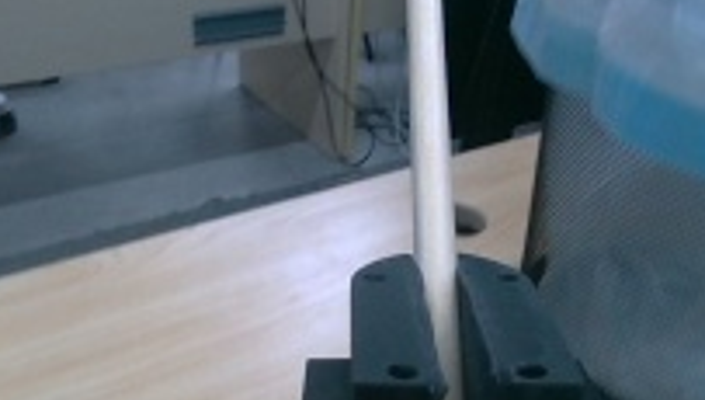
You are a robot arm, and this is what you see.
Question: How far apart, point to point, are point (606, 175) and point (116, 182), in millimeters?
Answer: My estimate is 1594 mm.

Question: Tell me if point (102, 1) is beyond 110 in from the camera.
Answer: nope

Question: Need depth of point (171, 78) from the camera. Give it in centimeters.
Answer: Around 238.1 cm.

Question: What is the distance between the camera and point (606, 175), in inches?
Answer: Depth: 14.4 in.

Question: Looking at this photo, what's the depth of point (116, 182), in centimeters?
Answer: 180.6 cm from the camera.

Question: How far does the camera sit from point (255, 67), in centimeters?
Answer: Roughly 223.8 cm from the viewpoint.

